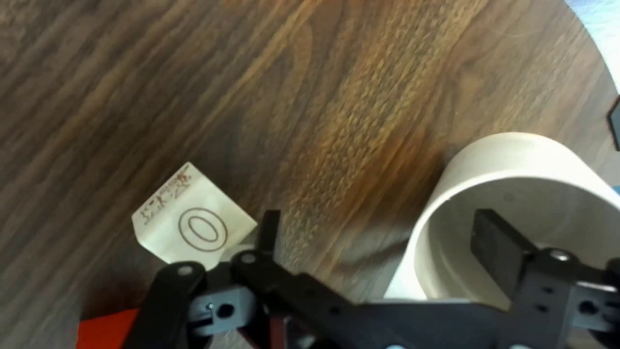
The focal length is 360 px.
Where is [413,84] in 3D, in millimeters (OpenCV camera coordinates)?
(58, -54, 205)

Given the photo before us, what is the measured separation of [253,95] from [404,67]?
9.1cm

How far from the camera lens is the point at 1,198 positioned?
0.121 metres

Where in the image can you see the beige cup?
(514, 155)

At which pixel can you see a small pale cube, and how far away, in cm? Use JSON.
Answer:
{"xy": [203, 218], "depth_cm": 13.1}

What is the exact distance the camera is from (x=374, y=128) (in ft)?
0.645

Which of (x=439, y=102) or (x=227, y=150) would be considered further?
(x=439, y=102)

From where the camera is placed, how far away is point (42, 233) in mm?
129

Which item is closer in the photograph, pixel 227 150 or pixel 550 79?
pixel 227 150

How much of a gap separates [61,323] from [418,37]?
216 millimetres

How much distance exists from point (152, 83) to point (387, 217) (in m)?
0.145

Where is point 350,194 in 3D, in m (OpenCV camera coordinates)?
(0.021, 0.010, 0.197)

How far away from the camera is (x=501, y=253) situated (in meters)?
0.136

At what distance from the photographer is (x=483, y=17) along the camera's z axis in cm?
22.1

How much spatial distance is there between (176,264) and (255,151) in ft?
0.227

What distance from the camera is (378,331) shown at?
7.6 cm

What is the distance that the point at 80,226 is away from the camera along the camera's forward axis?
135 millimetres

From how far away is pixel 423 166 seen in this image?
0.221 metres

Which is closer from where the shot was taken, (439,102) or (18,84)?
(18,84)
